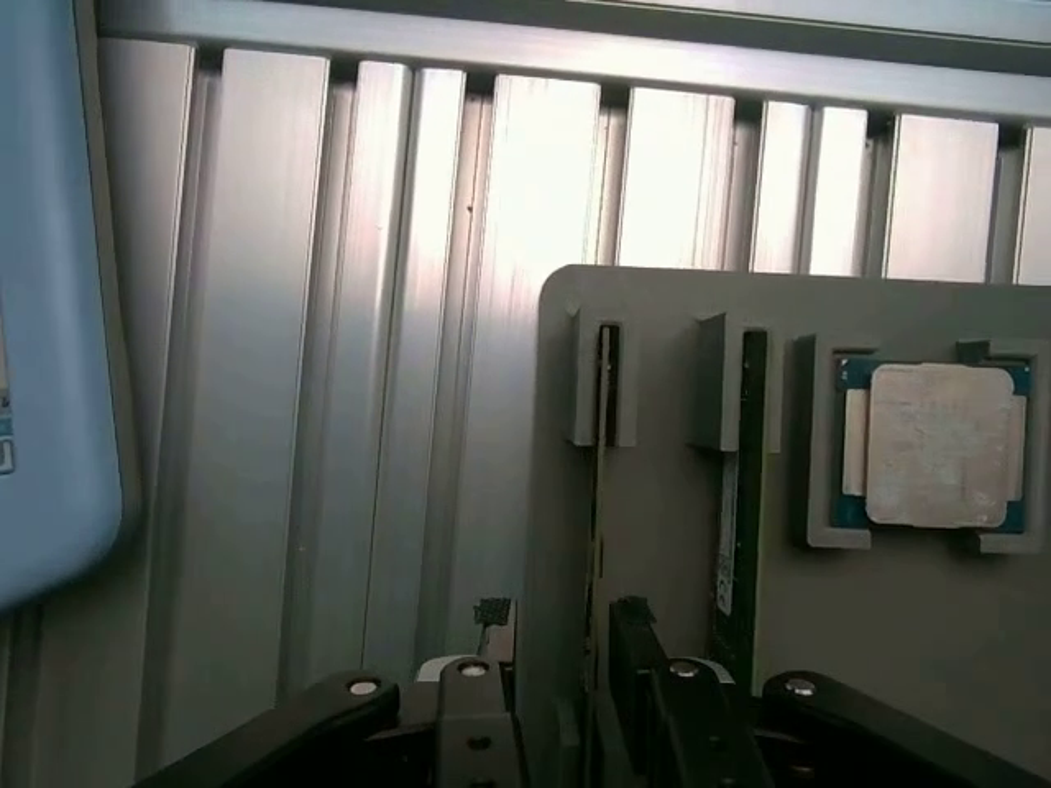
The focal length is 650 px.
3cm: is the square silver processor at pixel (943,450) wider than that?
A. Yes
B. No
A. Yes
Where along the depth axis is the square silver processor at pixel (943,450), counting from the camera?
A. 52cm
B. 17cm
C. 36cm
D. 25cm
B. 17cm
